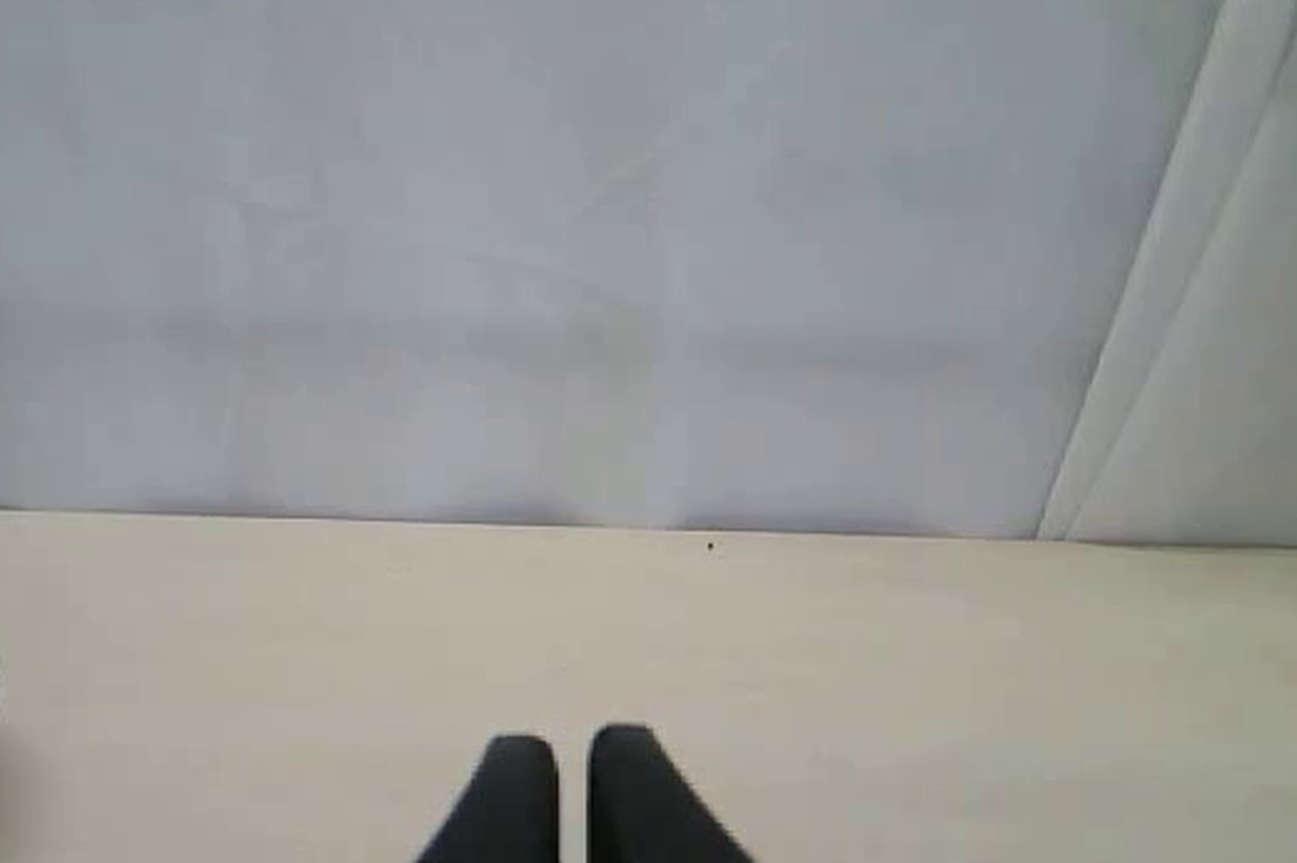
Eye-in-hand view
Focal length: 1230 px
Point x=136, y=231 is 16.2 cm above the table.
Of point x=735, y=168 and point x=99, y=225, point x=735, y=168 is higher.
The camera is 29.6 cm above the table.
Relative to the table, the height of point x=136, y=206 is 17.5 cm.
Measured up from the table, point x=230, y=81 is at 23.8 cm.
